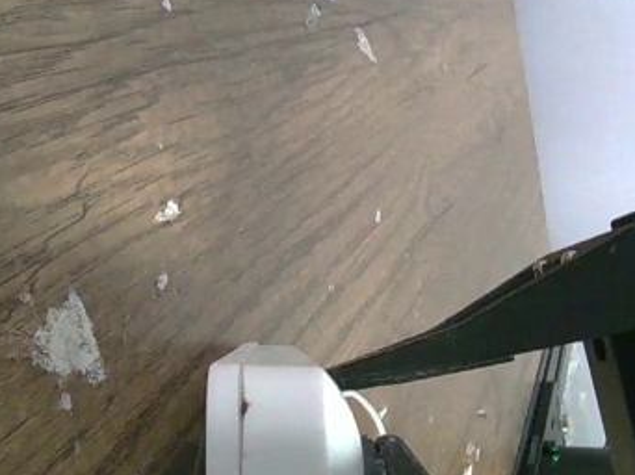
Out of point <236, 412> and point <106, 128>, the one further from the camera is point <106, 128>.
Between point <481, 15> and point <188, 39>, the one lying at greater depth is point <481, 15>.
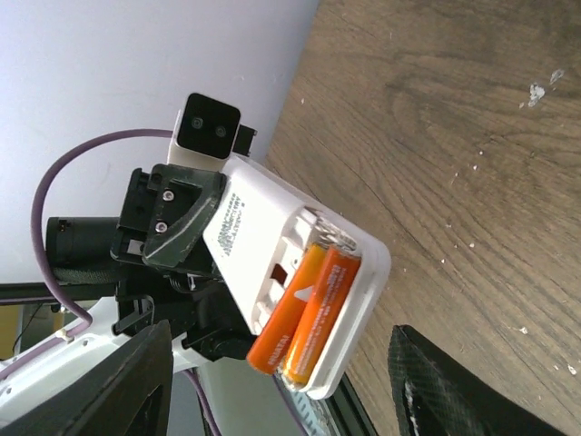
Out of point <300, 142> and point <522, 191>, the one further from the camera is point <300, 142>.
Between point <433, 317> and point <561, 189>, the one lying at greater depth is point <433, 317>.
